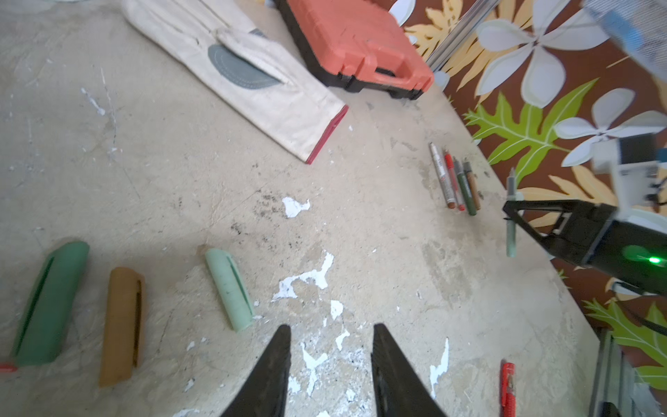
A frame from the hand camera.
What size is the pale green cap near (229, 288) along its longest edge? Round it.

6 cm

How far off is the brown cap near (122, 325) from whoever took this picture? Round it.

13 cm

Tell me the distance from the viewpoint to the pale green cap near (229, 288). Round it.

16 cm

